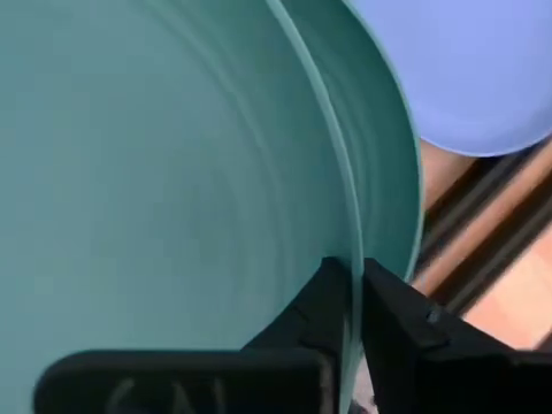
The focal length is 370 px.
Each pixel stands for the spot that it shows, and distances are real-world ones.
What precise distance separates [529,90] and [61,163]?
10.91 inches

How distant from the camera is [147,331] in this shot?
14.8cm

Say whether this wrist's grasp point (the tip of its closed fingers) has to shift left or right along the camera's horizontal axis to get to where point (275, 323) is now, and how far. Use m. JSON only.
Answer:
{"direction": "left", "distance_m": 0.021}

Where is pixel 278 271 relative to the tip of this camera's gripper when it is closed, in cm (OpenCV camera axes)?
(-2.0, 0.3, 2.3)

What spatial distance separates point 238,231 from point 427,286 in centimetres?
19.5

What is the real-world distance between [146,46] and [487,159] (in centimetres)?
23.1

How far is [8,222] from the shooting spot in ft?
0.468

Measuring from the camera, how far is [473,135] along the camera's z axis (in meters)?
0.233

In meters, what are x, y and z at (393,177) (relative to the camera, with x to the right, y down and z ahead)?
(0.059, -0.015, 0.183)

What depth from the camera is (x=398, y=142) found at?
17.7cm

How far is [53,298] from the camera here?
0.490ft

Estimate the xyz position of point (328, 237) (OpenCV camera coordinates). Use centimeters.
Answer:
(1.6, 0.9, 11.4)

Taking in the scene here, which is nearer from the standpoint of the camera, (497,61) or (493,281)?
(497,61)

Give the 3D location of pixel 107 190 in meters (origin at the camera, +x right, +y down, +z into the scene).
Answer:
(-0.060, -0.006, 0.140)

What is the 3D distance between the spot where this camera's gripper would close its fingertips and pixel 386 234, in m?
0.090

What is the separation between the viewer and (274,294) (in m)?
0.133

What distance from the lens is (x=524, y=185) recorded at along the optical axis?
271mm

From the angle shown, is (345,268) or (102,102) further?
(102,102)

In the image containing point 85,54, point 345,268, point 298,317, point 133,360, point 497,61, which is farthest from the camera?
point 497,61

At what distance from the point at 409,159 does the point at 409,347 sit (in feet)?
0.430

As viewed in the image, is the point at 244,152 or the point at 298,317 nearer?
the point at 298,317

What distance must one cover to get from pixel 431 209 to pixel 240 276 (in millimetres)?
167

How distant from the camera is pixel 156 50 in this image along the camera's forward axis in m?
0.117

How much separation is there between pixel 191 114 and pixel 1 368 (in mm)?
121

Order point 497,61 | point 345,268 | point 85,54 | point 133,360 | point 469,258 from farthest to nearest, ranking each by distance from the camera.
1. point 469,258
2. point 497,61
3. point 85,54
4. point 345,268
5. point 133,360

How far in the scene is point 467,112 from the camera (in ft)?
0.765

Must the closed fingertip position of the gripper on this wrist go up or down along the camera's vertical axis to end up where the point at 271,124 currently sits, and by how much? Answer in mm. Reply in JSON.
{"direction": "up", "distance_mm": 44}
